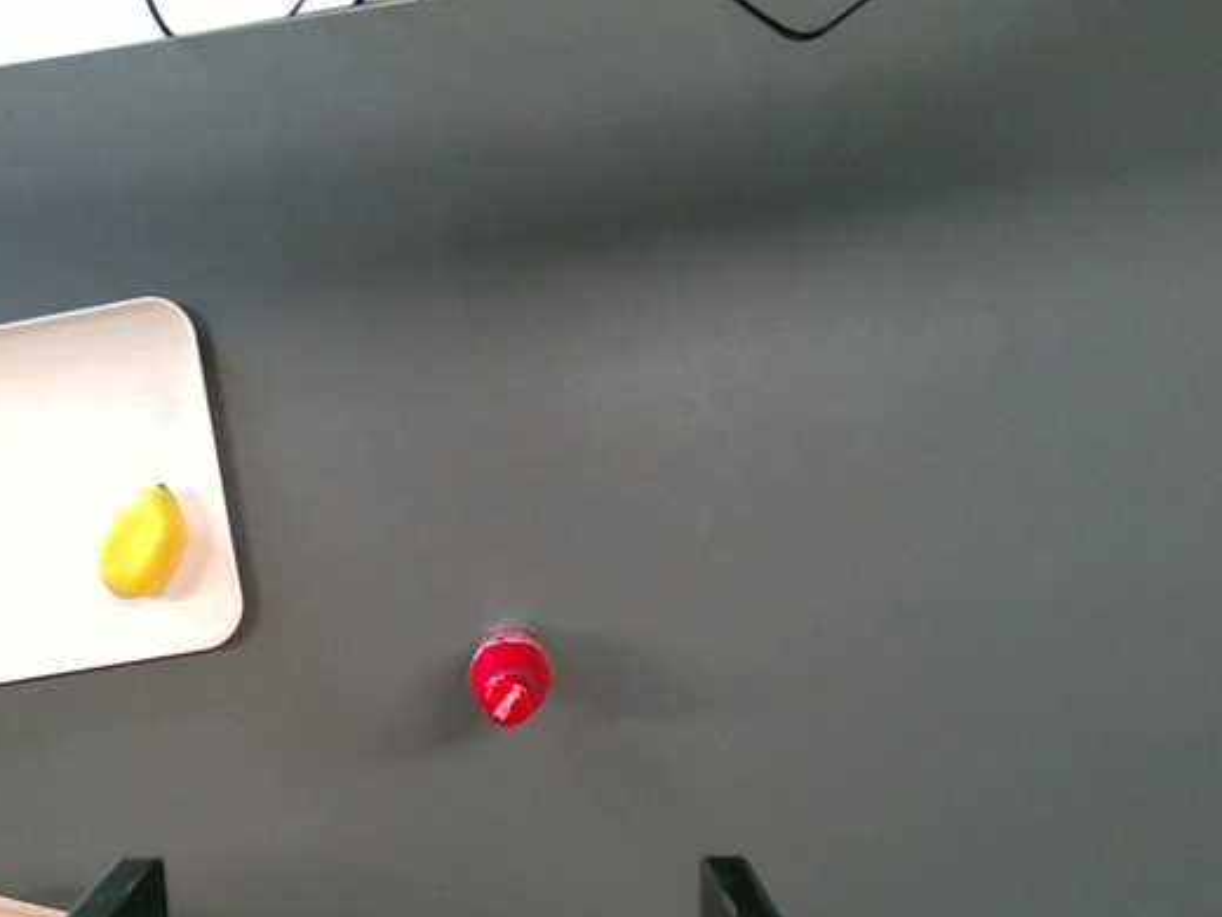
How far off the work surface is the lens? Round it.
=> 67 centimeters
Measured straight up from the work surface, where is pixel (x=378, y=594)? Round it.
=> 0 centimeters
